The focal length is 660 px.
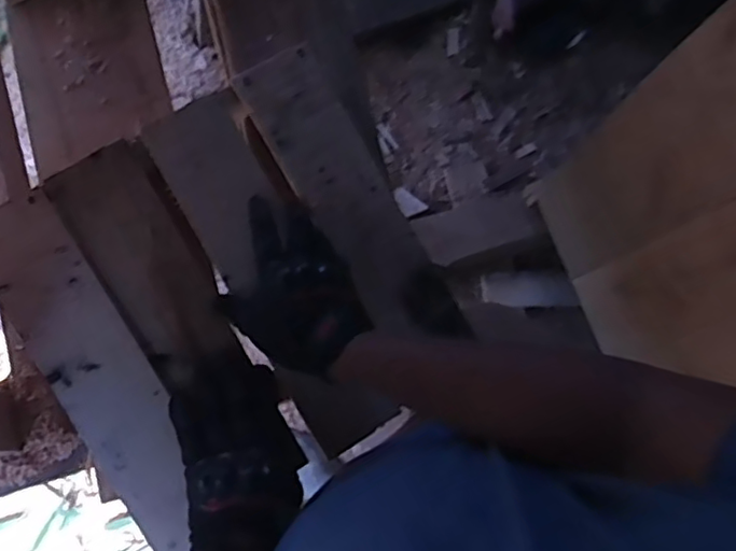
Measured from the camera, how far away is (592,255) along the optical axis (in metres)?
1.259

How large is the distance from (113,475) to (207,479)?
10.0 centimetres

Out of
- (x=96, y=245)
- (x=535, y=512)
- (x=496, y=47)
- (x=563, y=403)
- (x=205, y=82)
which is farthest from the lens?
(x=496, y=47)

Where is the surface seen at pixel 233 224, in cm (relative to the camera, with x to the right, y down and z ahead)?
(-13.5, -5.1, 64.1)

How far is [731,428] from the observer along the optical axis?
393 millimetres

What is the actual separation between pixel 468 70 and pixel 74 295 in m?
1.246

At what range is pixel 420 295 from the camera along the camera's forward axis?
70.0cm

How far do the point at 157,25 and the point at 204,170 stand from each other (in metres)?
1.139

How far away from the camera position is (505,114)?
1559mm

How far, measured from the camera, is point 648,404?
0.437 metres

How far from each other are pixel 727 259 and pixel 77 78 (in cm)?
87.1

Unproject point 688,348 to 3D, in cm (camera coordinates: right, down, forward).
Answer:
(47.7, 10.9, 105.6)

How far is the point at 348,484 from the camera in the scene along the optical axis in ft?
1.742

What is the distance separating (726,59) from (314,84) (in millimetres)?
507

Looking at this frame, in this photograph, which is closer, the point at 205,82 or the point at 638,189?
the point at 638,189

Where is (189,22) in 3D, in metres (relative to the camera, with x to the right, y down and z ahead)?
(-0.439, -0.622, 1.563)

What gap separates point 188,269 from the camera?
64.8 centimetres

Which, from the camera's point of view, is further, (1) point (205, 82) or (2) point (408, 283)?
(1) point (205, 82)

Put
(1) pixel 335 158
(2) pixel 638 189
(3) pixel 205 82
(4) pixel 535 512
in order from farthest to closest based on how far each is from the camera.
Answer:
(3) pixel 205 82 > (2) pixel 638 189 > (1) pixel 335 158 > (4) pixel 535 512

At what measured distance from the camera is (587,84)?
1659 millimetres

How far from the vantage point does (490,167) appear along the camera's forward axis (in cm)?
155.7

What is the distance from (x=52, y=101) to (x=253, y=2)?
0.891 feet

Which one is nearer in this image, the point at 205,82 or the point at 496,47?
the point at 205,82
